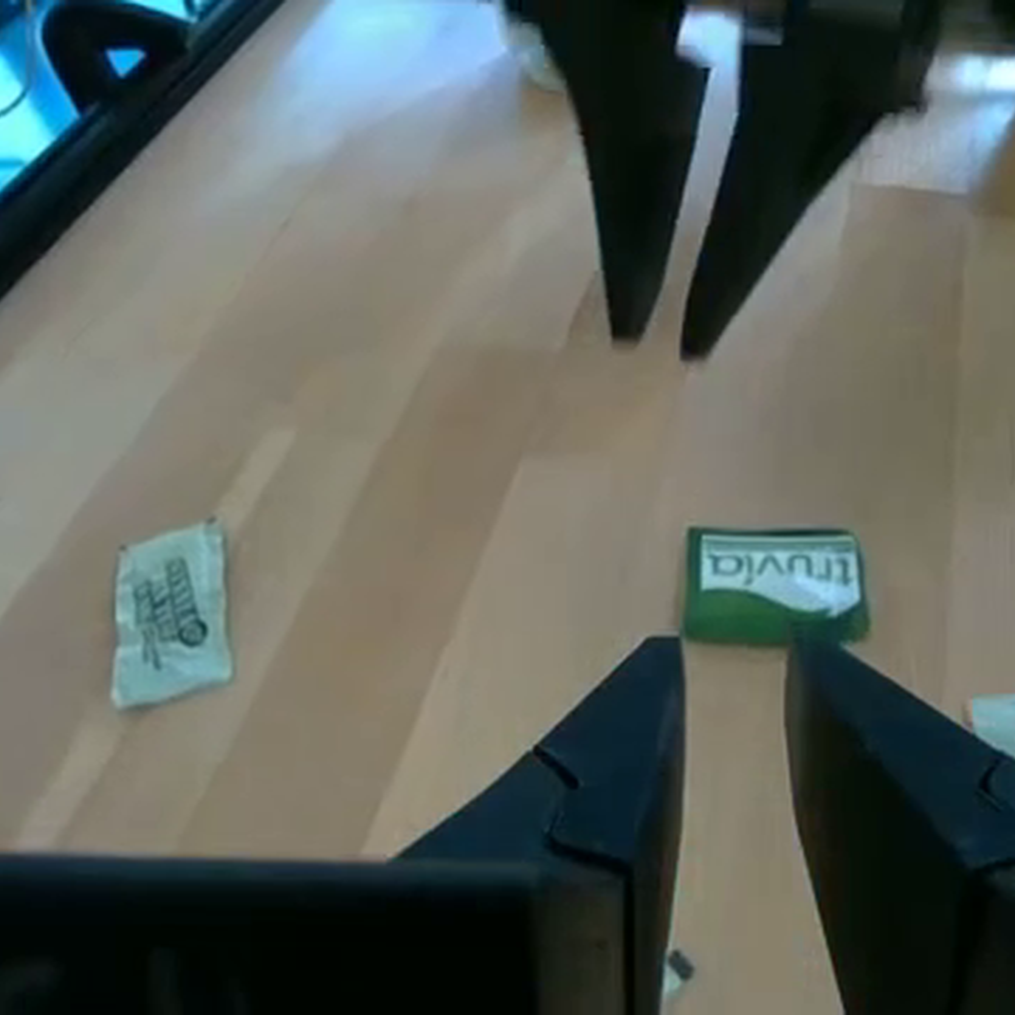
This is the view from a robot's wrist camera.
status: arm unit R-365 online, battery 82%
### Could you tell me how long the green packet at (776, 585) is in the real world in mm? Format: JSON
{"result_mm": 53}

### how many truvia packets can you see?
Just one.

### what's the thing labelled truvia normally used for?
It's used to sweeten drinks or food.

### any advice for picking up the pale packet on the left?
Pinch it gently by the edges so it doesn't tear.

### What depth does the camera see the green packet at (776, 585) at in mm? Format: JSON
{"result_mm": 269}

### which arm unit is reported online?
R-365

